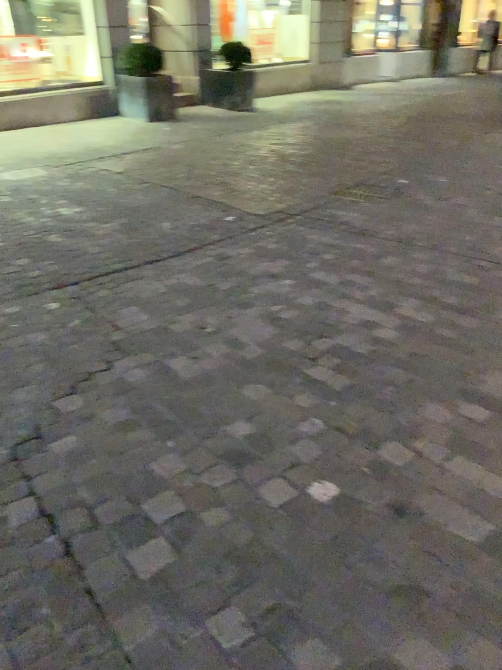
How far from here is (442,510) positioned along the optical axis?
5.33 ft

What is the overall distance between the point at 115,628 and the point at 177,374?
3.73 feet

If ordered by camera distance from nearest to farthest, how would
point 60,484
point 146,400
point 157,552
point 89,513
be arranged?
point 157,552
point 89,513
point 60,484
point 146,400

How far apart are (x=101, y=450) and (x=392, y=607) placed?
41.2 inches

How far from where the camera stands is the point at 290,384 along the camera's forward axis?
224 cm

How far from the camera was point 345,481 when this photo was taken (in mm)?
1737

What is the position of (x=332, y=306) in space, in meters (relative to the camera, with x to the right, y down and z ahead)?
(0.43, -0.11, 2.88)

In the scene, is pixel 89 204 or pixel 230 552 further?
pixel 89 204

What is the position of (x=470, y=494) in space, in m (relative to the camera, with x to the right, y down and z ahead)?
(0.67, 0.51, 1.68)

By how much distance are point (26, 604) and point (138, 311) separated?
1675 millimetres

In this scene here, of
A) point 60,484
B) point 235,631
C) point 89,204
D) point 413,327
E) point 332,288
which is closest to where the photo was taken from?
point 235,631

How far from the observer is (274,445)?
6.24 ft

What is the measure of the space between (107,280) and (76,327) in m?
0.59

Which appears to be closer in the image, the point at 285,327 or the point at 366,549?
the point at 366,549

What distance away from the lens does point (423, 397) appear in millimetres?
2133

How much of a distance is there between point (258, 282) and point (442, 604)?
2088 mm

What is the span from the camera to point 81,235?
12.8 feet

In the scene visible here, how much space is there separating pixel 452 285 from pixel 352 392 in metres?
1.27

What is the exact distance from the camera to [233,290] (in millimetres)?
3086

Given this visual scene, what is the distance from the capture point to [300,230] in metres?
4.02

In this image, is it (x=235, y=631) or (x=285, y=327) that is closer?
(x=235, y=631)

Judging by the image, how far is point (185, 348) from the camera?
99.6 inches

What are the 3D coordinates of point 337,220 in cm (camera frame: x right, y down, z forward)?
(67, -82, 423)
